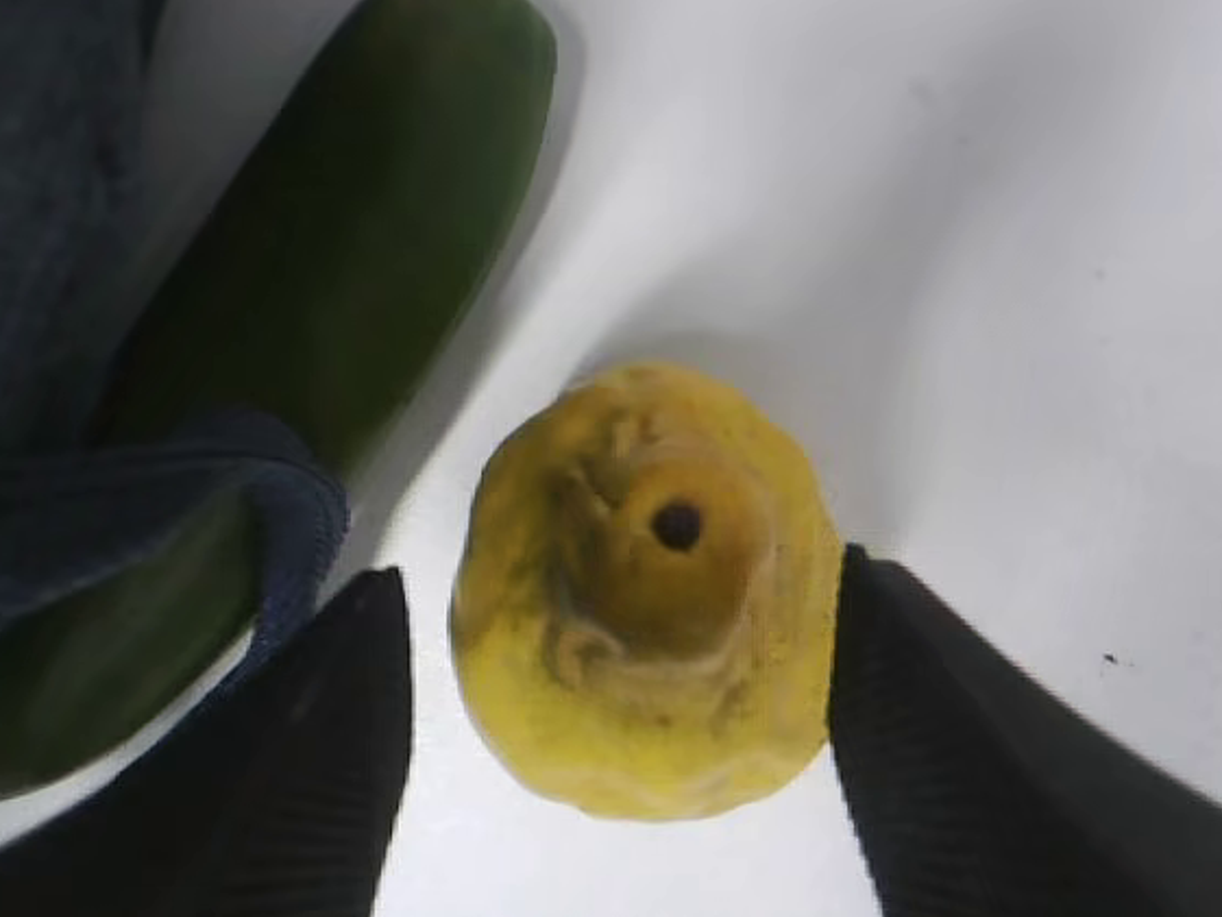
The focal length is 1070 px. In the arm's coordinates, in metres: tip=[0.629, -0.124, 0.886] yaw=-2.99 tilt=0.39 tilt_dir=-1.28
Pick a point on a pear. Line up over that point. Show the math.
Pear: at (650, 621)
Where the gripper would land: (630, 603)
Error right in the picture: about 0.003 m
Error up in the picture: about -0.002 m
Picture right, in the arm's axes = (cos(yaw), sin(yaw)) = (cos(-2.99), sin(-2.99)) = (-0.989, -0.151)
Picture up, in the arm's axes = (-sin(yaw), cos(yaw)) = (0.151, -0.989)
Move = error right * picture right + error up * picture up = 0.003 * (-0.989, -0.151) + (-0.002) * (0.151, -0.989) = (-0.003, 0.002) m
Target = tip + move = (0.629, -0.124) + (-0.003, 0.002) = (0.626, -0.122) m
Distance to move = sqrt((-0.003)^2 + 0.002^2) = 0.004 m
Already lined up (within 0.02 m)? 0.004 < 0.02, so yes
